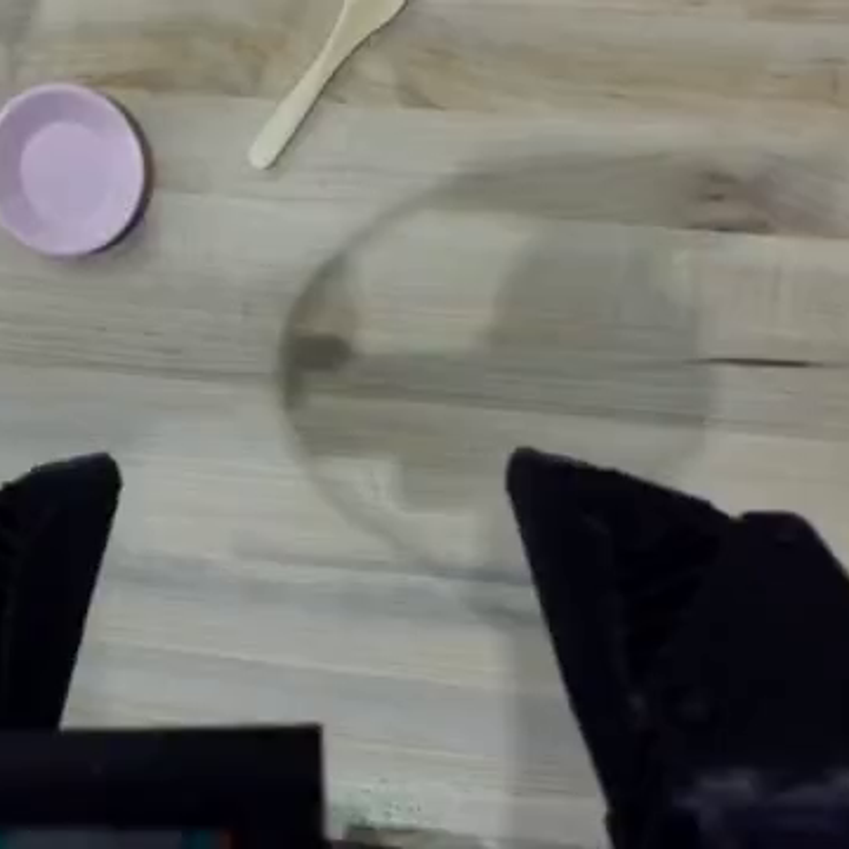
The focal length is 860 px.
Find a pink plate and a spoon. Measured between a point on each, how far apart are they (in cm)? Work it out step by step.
Pink plate: at (62, 163), depth ~ 41.3 cm
Spoon: at (281, 126), depth ~ 40.0 cm
Difference in the image plane ~ 10.6 cm
Depth difference = 41.3 - 40.0 = 1.3 cm
Straight-line distance = sqrt(difference in the image plane**2 + depth difference**2) = sqrt(10.6**2 + 1.3**2) = 10.7 cm
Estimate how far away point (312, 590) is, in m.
0.44
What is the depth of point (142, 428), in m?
0.44
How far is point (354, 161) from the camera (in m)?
0.40
